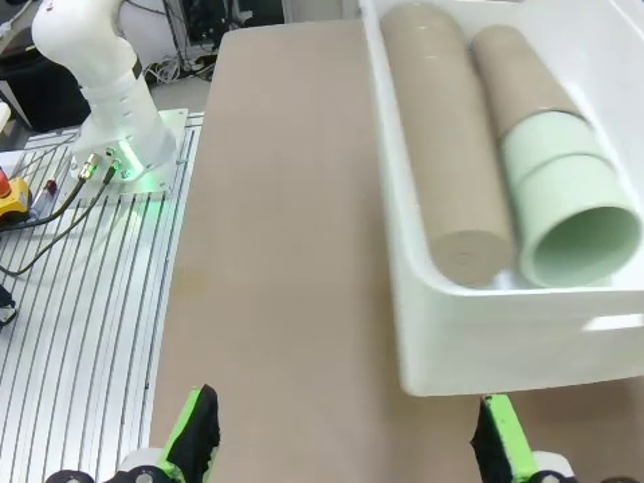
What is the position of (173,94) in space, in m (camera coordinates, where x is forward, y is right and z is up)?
(2.228, -0.725, 0.720)

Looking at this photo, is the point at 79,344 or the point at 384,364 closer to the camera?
the point at 384,364

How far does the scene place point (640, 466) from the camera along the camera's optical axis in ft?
1.264

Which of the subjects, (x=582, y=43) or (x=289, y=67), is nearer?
(x=582, y=43)

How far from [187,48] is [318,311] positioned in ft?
7.192

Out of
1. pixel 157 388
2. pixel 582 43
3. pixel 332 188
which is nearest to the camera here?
pixel 582 43

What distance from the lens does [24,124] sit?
2118 mm

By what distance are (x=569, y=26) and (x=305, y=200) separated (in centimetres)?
38.1

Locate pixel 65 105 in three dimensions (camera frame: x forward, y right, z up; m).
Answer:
(2.009, -1.211, 0.645)

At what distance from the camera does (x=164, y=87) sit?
2.274 meters

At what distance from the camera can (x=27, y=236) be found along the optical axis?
798 mm

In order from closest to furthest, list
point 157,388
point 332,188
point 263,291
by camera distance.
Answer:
point 157,388 < point 263,291 < point 332,188

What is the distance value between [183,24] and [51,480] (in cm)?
251.1

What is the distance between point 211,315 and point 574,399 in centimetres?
40.7

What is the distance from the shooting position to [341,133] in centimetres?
69.6

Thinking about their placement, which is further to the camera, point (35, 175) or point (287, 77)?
point (35, 175)

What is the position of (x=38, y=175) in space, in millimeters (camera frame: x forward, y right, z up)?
(891, -594, 140)

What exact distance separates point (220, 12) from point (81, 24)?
211.5 cm

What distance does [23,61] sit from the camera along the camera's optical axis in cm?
176.7

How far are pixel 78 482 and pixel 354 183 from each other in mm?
576

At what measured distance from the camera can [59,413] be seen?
1.966 feet

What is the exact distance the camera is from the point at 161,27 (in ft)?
7.090

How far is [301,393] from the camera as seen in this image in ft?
1.558
